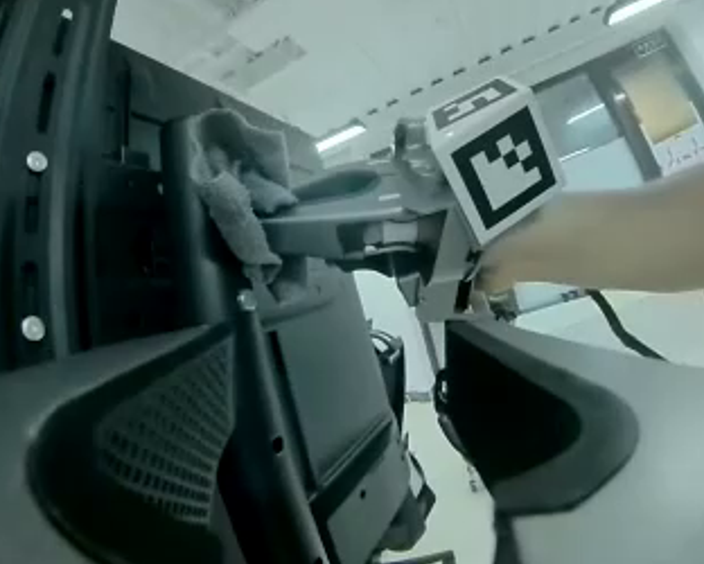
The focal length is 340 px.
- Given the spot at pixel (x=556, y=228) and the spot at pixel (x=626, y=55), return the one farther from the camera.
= spot at pixel (x=626, y=55)
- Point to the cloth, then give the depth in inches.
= (x=229, y=186), 7.8 in
